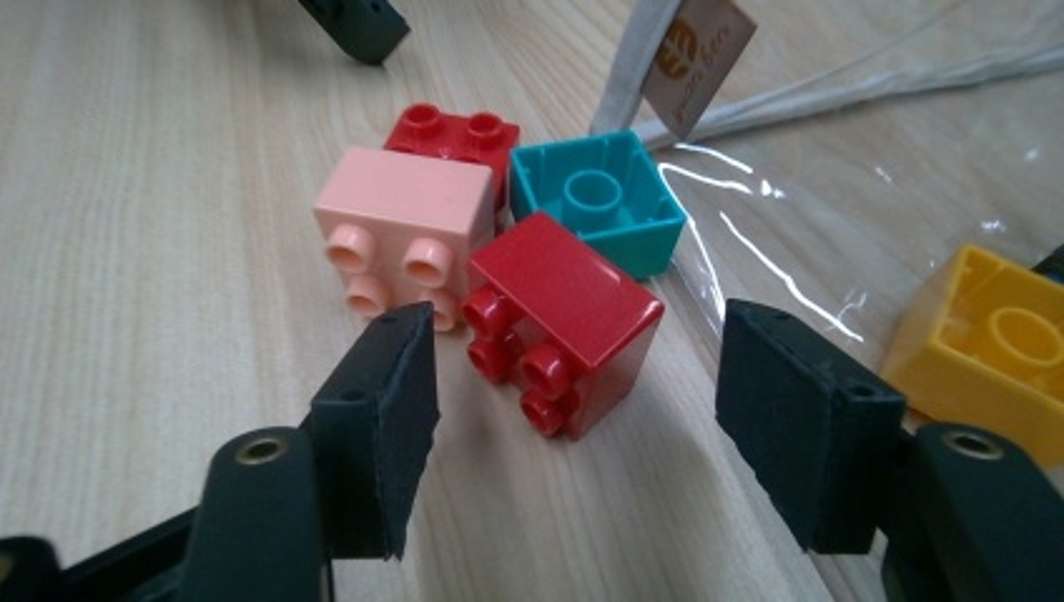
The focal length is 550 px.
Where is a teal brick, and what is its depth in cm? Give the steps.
Location: (601, 196)
Opposite edges: (517, 148), (682, 228)
Span in the image = √((682 - 517)² + (228 - 148)²) = 183 px
Actual span ≈ 4.2 cm
Distance = focal length · actual span / span in the image = 550 · 4.2 / 183 = 12.6 cm
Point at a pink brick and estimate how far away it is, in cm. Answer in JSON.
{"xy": [402, 209], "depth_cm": 10.4}
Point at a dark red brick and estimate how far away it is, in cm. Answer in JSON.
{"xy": [565, 322], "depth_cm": 9.1}
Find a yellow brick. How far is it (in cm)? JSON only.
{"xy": [992, 344], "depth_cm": 10.3}
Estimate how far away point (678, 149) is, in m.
0.16
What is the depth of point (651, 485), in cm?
10.7
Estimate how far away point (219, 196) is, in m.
0.15
